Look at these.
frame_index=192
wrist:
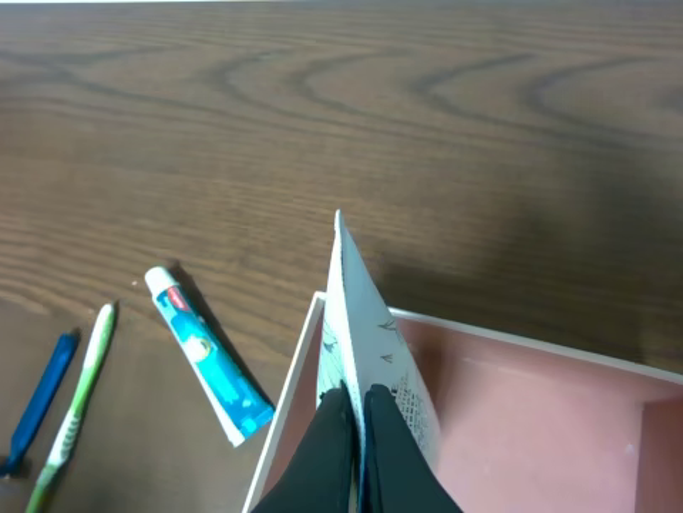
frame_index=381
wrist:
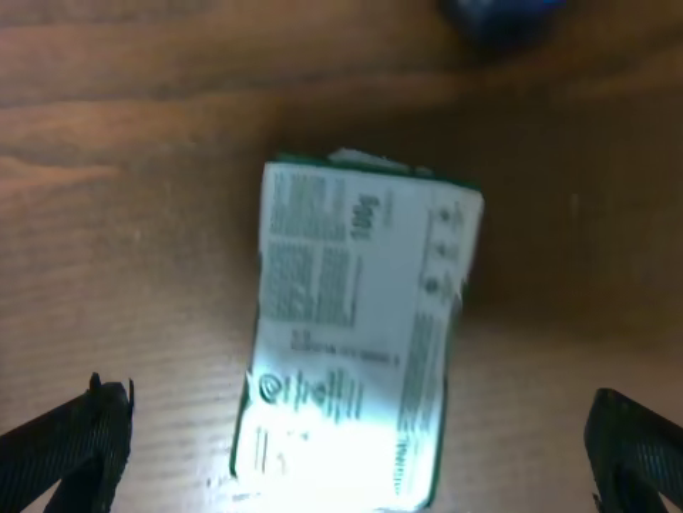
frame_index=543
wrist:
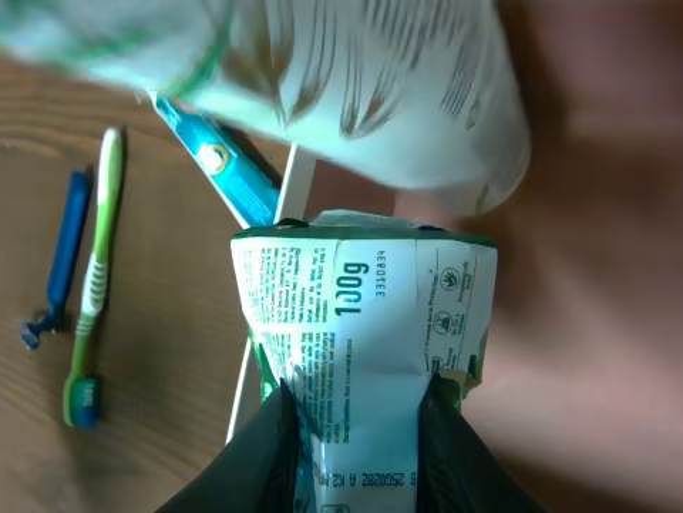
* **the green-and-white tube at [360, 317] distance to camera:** 85 millimeters
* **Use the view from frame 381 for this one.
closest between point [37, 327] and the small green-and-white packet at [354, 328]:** The small green-and-white packet at [354, 328]
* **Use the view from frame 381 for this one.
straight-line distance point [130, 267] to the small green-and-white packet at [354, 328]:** 80 millimeters
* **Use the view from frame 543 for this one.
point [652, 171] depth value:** 173 millimeters
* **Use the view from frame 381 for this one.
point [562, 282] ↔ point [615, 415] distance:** 66 millimeters
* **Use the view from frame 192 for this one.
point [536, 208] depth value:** 326 millimeters
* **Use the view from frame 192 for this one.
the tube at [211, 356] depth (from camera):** 323 millimeters
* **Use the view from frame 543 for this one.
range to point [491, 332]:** 193 millimeters
